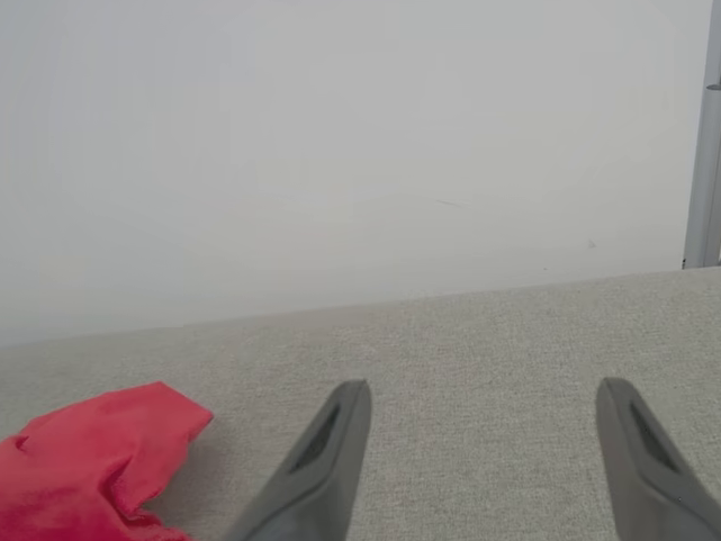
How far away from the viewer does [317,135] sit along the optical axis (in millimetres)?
564

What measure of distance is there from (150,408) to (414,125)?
0.358 metres

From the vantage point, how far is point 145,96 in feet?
1.847

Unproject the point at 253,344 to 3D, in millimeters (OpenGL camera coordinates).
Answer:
(-76, -55, -433)

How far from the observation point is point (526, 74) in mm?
517

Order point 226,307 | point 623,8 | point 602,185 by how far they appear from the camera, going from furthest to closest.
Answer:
point 226,307 > point 602,185 > point 623,8

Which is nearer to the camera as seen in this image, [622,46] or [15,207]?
[622,46]

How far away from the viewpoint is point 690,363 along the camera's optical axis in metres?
0.311

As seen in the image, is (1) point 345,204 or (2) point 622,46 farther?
(1) point 345,204

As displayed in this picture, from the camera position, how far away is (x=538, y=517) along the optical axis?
0.244 metres

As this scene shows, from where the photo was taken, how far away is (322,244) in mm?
617

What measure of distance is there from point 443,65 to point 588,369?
1.065 ft

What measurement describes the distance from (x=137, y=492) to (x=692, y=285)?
38.0 centimetres

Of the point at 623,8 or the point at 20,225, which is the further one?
the point at 20,225

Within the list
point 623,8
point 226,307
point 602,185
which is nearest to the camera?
point 623,8

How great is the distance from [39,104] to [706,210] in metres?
0.691

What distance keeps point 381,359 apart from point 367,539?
0.454 ft

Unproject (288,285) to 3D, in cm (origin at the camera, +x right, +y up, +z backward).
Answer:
(-7.6, -1.7, -64.2)

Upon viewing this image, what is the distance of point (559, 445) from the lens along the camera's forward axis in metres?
0.278

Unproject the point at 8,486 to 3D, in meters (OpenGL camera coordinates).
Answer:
(-0.150, -0.094, -0.267)

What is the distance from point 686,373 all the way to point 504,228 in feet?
1.005

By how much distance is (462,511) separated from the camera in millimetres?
257

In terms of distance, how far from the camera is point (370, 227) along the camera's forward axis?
0.603 meters
